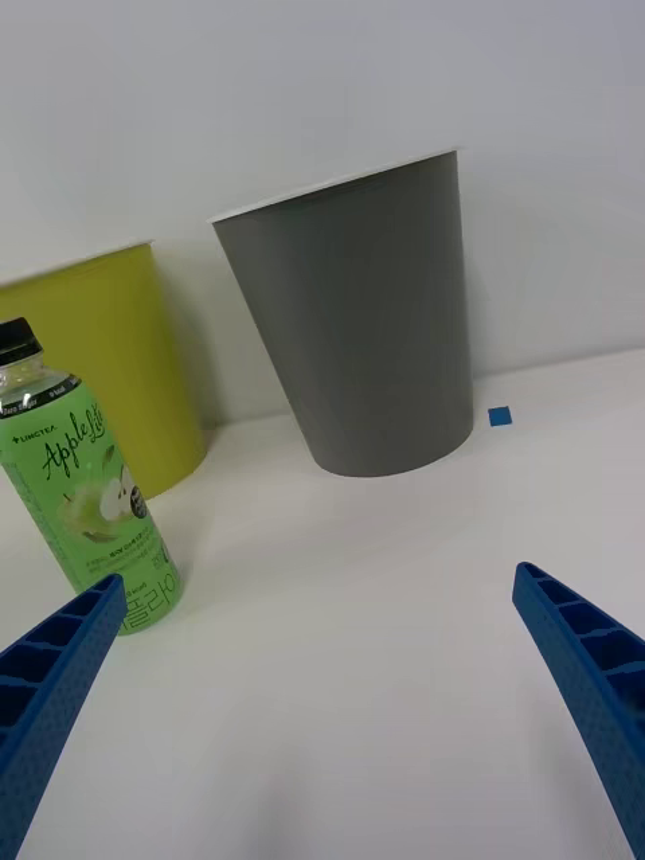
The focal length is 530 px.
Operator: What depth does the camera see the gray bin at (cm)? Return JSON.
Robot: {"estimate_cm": 38.1}
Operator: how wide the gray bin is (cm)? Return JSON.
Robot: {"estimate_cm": 16.1}
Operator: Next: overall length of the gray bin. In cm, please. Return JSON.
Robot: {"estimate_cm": 22.6}
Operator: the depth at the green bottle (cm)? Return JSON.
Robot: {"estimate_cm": 28.9}
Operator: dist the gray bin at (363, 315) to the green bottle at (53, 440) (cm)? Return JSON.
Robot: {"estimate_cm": 22.0}
